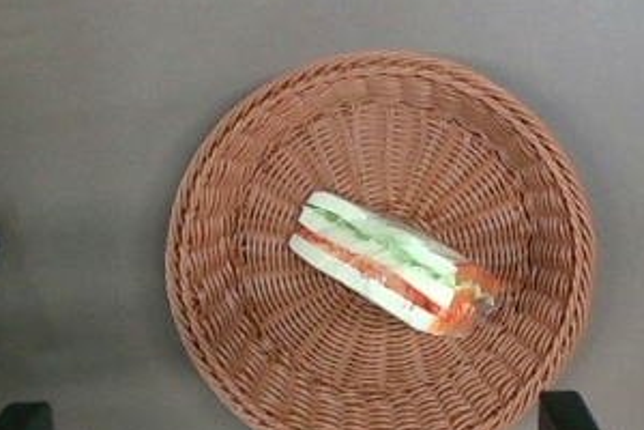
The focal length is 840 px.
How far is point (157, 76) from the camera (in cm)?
60.1
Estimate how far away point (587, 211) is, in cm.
57.4
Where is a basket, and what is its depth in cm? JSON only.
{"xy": [232, 310], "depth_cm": 60.1}
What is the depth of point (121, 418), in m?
0.631
